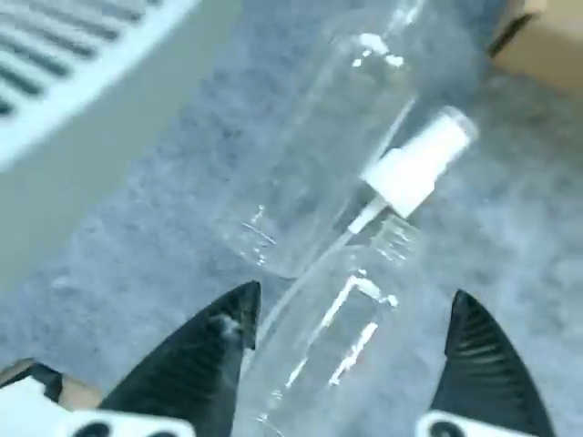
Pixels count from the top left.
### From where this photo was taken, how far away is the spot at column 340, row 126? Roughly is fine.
17 cm

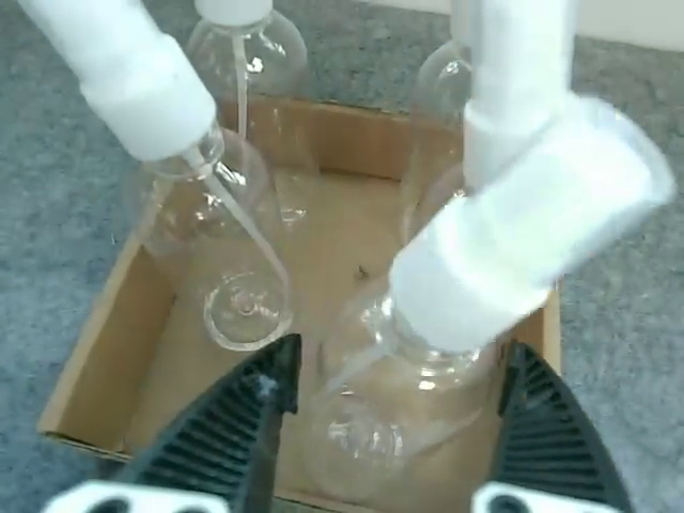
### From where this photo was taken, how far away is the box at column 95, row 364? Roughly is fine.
16 cm

